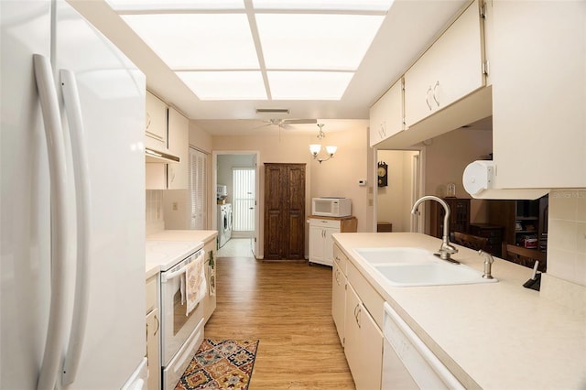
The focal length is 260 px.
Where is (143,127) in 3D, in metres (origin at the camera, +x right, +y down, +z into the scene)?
(-0.59, -0.27, 1.04)

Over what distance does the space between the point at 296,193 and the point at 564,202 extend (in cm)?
391

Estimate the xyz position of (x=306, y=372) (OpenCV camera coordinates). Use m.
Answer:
(0.10, 1.30, 1.93)

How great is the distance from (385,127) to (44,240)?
2093 mm

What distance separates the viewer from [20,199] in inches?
20.6

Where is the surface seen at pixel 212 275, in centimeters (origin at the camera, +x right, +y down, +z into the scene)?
(-78, 78, 257)

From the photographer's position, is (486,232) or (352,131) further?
(352,131)

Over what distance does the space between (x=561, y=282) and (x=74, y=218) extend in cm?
156

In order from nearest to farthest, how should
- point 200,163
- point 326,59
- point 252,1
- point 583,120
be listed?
point 583,120
point 252,1
point 326,59
point 200,163

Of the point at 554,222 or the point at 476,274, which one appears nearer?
the point at 554,222

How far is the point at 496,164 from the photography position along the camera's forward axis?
3.11ft

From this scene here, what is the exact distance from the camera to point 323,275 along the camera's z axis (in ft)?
13.5

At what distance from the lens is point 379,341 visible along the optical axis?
1.20 m

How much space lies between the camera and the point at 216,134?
16.2 feet

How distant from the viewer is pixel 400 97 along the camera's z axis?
1825 millimetres

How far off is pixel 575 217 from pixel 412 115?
95 centimetres

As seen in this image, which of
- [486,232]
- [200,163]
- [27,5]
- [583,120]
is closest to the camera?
[27,5]

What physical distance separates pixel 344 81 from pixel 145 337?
199cm

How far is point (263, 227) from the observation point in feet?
16.4

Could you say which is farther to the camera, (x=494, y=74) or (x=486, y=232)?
(x=486, y=232)

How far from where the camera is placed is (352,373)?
5.74 feet

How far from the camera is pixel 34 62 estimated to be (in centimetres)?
56

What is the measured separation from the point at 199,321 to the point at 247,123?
9.56 ft
